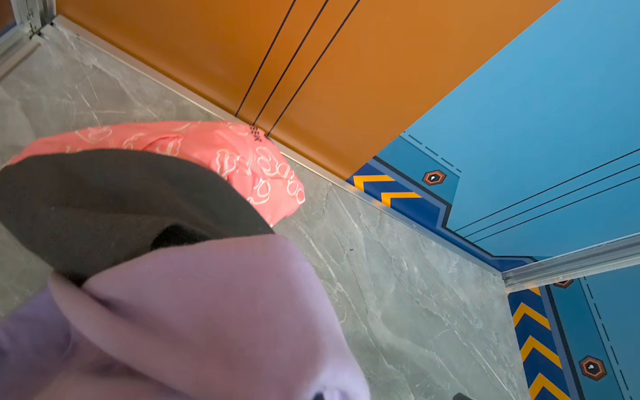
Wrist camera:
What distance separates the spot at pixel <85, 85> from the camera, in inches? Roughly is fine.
about 17 inches

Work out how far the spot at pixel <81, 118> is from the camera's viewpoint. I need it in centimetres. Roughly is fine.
about 40 centimetres

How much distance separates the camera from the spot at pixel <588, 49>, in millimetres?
about 444 millimetres

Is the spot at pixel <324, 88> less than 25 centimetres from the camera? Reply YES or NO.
NO

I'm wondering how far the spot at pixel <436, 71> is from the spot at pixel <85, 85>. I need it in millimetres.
about 533 millimetres

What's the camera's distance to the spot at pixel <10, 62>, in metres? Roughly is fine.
about 0.38 metres

